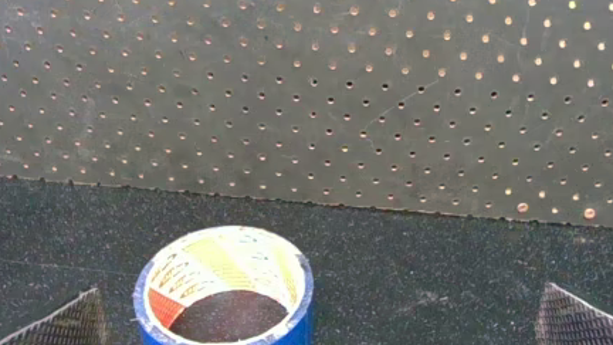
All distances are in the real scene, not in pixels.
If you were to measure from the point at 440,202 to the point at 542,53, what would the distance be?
0.13 meters

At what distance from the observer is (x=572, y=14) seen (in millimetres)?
286

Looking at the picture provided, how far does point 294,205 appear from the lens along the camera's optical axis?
0.38 meters

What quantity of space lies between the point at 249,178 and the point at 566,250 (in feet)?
0.81

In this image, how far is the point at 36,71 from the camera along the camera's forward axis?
1.189ft

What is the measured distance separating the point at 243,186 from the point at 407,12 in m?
0.19

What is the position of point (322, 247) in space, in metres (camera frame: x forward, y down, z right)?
(0.341, 0.054, 0.012)

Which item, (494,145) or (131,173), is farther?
(131,173)

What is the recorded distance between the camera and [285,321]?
23.0 centimetres

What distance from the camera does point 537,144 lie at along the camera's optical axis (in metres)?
0.33

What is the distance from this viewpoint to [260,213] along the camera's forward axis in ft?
1.23

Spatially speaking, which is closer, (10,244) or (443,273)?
(443,273)

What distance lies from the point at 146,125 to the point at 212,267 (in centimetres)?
14.8

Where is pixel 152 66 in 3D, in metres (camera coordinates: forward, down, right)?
(0.346, -0.079, -0.114)

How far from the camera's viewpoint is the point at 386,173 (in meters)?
0.36

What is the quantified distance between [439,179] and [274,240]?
0.500ft

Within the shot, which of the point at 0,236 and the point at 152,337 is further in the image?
the point at 0,236

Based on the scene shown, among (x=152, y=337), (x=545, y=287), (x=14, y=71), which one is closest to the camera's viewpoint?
(x=152, y=337)

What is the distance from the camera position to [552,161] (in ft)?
1.10

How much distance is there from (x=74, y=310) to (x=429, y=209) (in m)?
0.32

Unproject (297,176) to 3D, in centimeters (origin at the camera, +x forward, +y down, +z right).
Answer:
(37.4, 0.3, -0.7)

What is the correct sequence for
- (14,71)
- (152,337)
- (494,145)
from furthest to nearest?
(14,71) > (494,145) > (152,337)

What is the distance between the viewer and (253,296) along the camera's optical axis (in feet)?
0.98
